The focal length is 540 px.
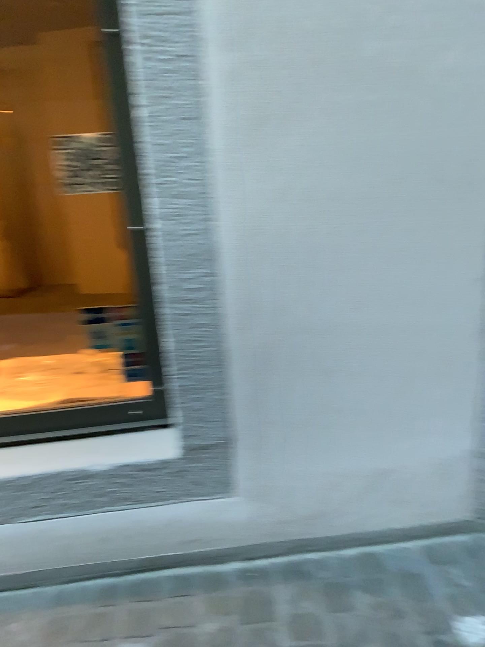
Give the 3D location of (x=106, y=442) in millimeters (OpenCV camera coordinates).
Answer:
(-388, 361, 1544)

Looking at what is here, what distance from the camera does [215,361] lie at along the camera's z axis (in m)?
1.44

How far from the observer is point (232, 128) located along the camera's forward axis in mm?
1269

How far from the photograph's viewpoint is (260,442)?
59.6 inches

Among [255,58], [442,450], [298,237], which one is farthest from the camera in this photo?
[442,450]

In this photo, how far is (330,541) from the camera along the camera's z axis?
163cm

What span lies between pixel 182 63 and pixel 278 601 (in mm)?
1391

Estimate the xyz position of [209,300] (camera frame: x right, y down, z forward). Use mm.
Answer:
(-82, -40, 1386)

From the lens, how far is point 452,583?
1.50 m

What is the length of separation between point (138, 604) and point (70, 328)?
2.74 m

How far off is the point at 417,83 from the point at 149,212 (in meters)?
0.72

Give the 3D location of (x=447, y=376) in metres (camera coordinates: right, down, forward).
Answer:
(0.58, 0.17, 1.52)

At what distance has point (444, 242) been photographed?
140 cm

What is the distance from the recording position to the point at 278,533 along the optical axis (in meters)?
1.61

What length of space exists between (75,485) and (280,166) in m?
1.02

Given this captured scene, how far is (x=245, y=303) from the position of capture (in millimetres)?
1395

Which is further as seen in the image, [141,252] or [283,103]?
[141,252]

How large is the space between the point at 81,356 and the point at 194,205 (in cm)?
92

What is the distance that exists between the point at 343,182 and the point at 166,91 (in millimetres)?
470

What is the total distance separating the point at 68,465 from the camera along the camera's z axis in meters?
1.49

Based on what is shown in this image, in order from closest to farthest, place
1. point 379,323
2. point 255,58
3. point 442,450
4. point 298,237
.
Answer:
point 255,58, point 298,237, point 379,323, point 442,450

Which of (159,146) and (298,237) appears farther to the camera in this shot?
(298,237)

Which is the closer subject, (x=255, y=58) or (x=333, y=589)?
(x=255, y=58)
